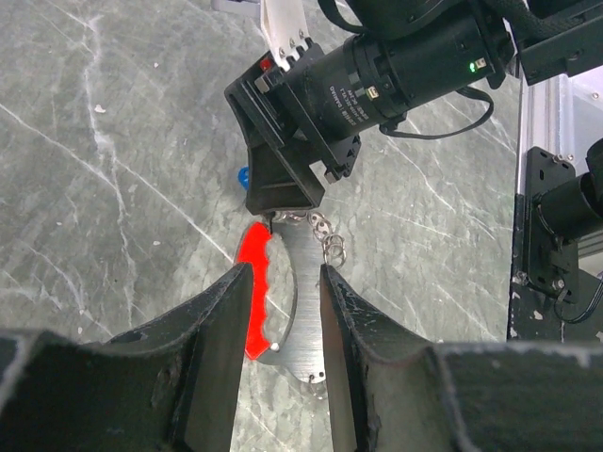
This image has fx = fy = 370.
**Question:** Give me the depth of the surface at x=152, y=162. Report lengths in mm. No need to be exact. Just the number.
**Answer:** 332

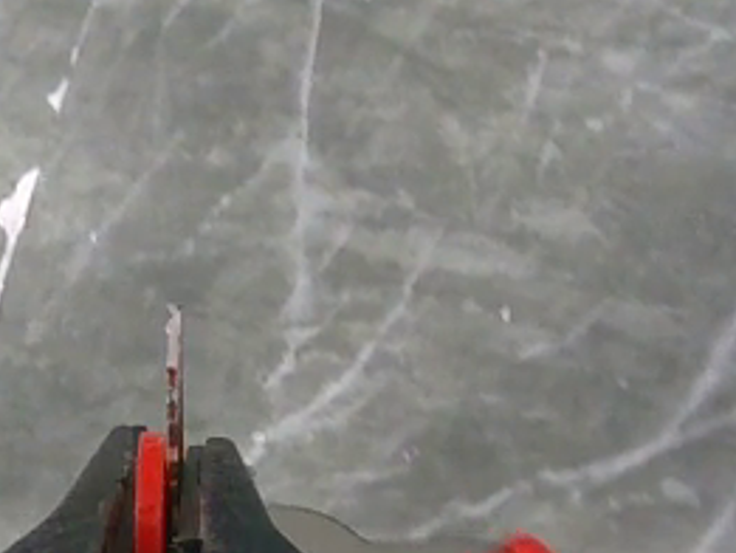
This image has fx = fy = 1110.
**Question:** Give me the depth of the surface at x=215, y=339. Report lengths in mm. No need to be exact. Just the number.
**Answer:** 312

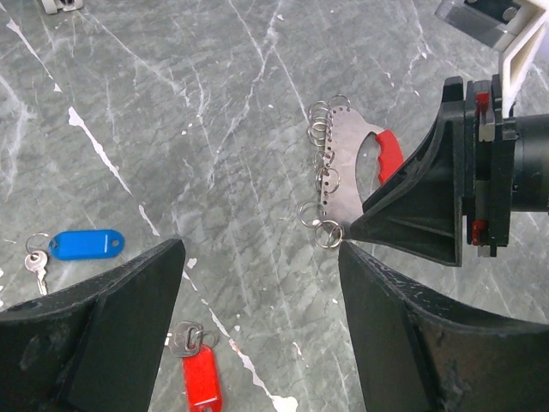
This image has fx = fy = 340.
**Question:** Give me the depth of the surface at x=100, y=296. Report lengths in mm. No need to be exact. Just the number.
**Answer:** 83

